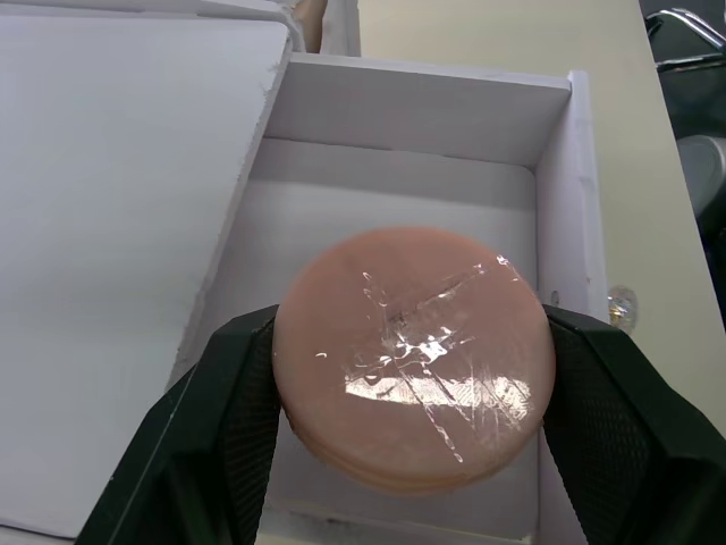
<question>Can you tell how much farther the camera is from the spot at column 650, row 57 than from the spot at column 532, row 101, in mm? Leave out the unit.</question>
<answer>150</answer>
<question>For this image, is the camera closer to the spot at column 93, row 346 or not, when compared with the spot at column 22, row 159?</question>
<answer>yes</answer>
<question>Tell me how far it is between the spot at column 331, row 320 and the spot at column 22, row 159. Answer in mm. Leave out the unit.</question>
<answer>110</answer>
<question>What's the depth of the spot at column 445, row 271 in this frame, in mm? Leave out the unit.</question>
<answer>88</answer>
